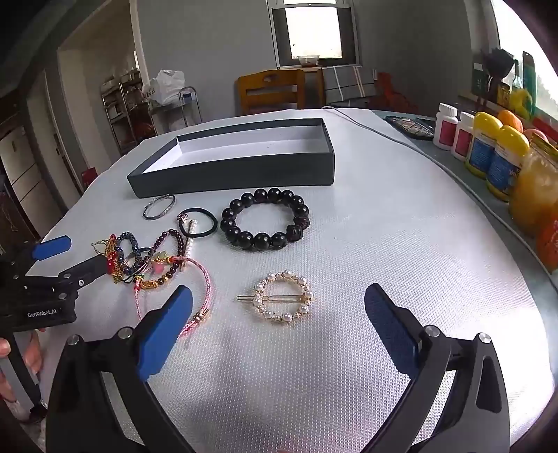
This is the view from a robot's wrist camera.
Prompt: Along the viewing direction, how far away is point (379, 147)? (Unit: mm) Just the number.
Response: 313

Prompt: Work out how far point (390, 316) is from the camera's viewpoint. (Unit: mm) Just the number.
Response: 75

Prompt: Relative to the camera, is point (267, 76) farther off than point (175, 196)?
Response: yes

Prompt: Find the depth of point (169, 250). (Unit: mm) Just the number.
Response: 167

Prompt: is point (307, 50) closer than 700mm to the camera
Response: no

